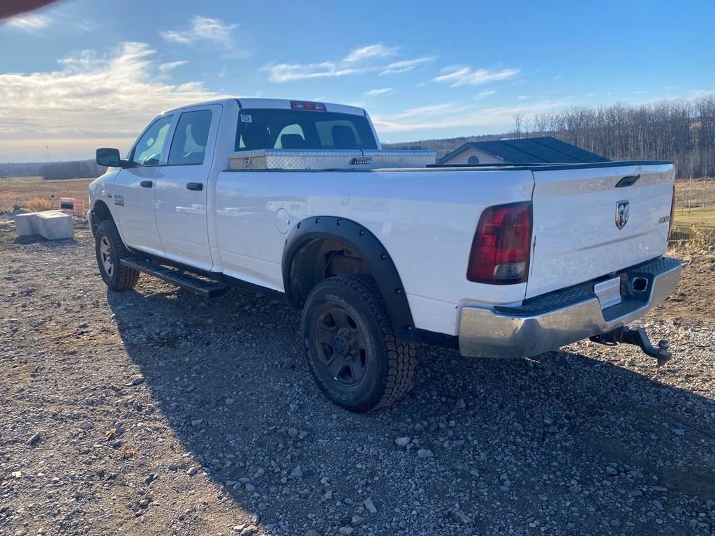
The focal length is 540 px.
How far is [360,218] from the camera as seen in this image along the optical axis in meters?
3.21

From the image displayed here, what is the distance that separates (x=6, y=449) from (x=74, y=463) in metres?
0.52

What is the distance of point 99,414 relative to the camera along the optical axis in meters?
3.65

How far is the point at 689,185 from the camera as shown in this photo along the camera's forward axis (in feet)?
112

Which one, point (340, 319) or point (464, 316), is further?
point (340, 319)

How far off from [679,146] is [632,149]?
5139 millimetres

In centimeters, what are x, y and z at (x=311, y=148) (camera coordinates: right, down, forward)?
(-45, -115, 521)

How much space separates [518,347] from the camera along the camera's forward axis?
8.82 ft

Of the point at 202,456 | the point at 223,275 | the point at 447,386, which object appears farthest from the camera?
the point at 223,275

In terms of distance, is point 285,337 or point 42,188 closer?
point 285,337

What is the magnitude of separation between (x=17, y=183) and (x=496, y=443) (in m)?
90.5

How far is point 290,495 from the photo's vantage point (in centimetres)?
276

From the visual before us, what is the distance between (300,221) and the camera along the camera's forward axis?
364 centimetres

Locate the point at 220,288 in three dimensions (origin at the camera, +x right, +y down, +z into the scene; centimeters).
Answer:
(-119, 18, 469)

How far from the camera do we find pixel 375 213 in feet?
10.2

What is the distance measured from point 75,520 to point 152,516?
368 mm

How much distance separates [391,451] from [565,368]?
1715mm

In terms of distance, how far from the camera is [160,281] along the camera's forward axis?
7.37 m

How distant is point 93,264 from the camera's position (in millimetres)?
8867

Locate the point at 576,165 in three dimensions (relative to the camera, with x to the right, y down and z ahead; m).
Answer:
(1.21, -0.57, 3.00)

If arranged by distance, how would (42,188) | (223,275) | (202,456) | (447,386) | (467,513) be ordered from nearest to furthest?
(467,513)
(202,456)
(447,386)
(223,275)
(42,188)

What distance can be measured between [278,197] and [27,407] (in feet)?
7.52

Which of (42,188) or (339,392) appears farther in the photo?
(42,188)
